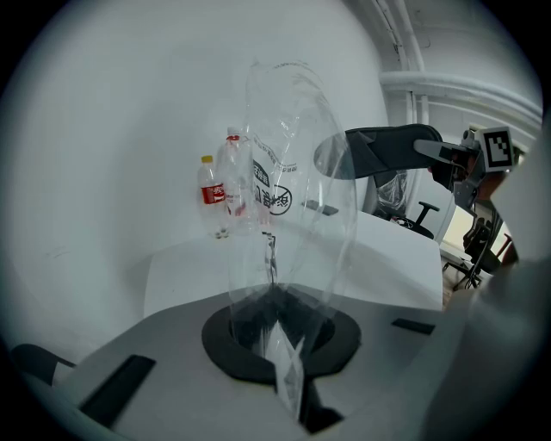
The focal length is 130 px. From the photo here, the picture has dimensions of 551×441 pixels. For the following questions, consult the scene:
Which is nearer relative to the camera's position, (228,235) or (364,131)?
(364,131)

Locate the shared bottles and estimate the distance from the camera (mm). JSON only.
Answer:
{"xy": [217, 194], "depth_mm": 326}

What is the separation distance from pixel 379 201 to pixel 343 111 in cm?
96.2

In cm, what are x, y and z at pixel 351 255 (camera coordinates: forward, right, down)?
(29.3, 19.1, 8.8)

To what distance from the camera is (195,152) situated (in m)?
0.284

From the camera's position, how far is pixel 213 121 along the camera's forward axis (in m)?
0.279

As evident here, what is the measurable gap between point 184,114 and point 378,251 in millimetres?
629

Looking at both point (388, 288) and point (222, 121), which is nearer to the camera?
point (388, 288)

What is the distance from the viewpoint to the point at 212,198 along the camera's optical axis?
0.324 meters

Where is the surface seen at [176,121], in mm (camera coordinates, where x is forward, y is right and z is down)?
(222, -243, -244)

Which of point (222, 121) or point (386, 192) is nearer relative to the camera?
point (222, 121)

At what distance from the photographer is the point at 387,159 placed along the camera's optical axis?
206mm

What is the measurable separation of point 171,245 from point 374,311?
0.513 m

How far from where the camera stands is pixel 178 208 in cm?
30.9

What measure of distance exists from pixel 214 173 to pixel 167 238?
236mm

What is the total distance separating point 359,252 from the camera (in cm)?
31.2

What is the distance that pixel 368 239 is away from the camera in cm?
36.2

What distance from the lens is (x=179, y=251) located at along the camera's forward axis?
1.075ft
